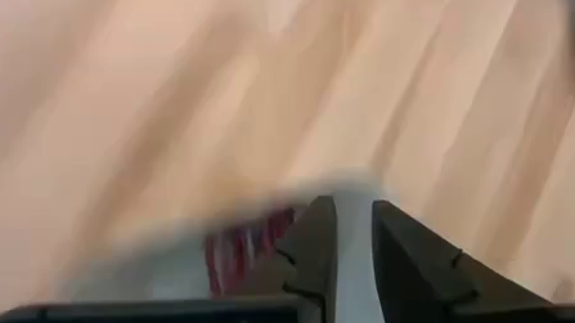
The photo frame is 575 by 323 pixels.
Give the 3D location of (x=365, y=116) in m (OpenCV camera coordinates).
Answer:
(0.049, -0.028, 0.257)

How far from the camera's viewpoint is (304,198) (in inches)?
9.88

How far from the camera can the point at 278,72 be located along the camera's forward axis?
24.8cm

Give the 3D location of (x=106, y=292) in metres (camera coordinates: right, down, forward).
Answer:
(-0.097, 0.070, 0.234)

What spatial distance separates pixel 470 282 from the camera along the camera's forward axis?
0.203 feet

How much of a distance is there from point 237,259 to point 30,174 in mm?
117

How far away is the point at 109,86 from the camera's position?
0.23 metres

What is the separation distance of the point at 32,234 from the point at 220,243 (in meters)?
0.10

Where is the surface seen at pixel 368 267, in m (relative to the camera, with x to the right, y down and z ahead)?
(0.051, 0.065, 0.257)

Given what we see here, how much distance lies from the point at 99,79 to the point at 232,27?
78mm

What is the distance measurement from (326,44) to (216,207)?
0.12 meters

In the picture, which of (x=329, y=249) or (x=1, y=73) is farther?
(x=1, y=73)

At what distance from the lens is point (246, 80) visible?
0.24 m

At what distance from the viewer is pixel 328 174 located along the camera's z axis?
25.3cm

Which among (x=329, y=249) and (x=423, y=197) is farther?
(x=423, y=197)

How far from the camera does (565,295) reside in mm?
281

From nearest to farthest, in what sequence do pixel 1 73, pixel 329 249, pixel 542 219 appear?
pixel 329 249 → pixel 1 73 → pixel 542 219

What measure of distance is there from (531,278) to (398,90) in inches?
6.33

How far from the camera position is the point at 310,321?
0.05 m

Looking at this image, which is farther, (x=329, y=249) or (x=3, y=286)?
(x=3, y=286)

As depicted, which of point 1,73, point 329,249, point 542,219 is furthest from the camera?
point 542,219

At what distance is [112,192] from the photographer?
0.23m

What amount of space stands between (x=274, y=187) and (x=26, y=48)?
15.1 centimetres
